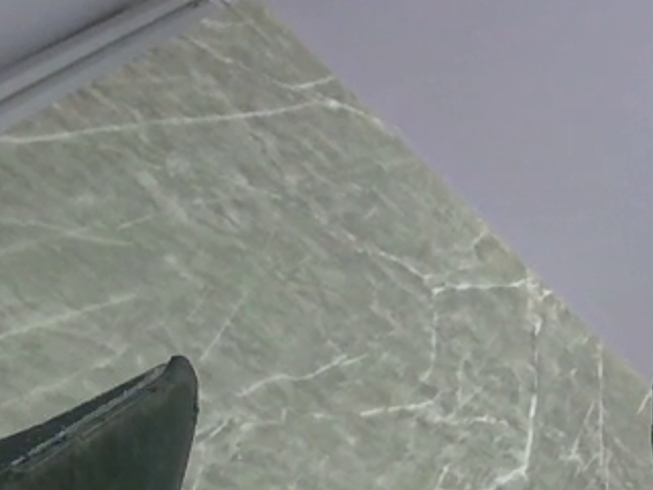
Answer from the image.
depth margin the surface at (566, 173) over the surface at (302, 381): 0.222 meters
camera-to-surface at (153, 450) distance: 0.133 meters
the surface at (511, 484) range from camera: 0.651 meters
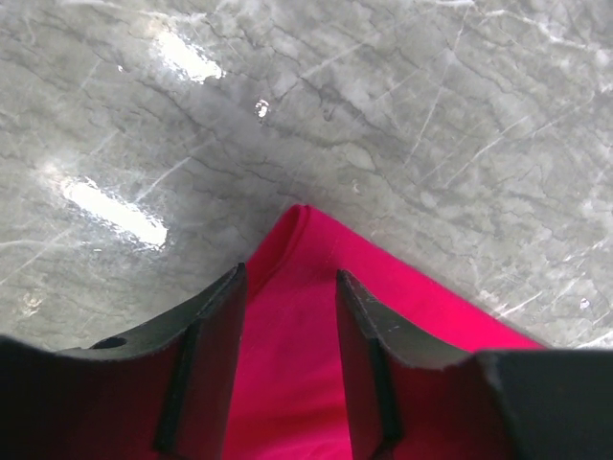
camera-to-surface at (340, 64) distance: 0.146 meters
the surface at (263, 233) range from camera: 0.160 meters
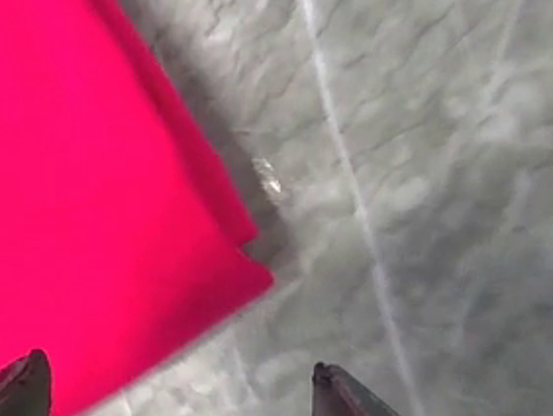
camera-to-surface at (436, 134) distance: 0.191 meters
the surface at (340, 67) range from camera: 0.195 meters
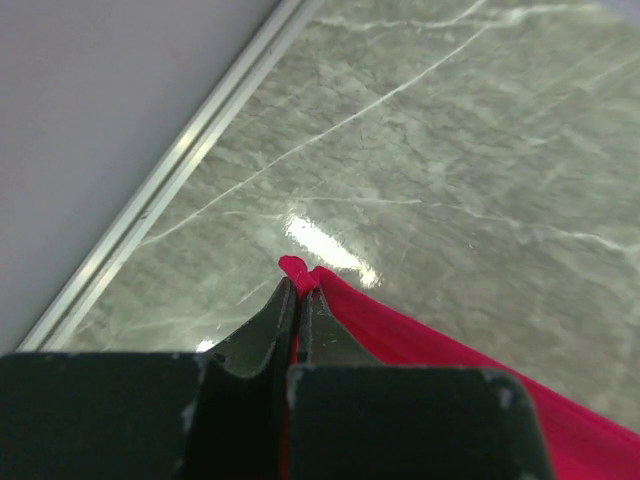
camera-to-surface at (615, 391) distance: 0.276 meters
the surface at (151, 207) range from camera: 0.309 meters
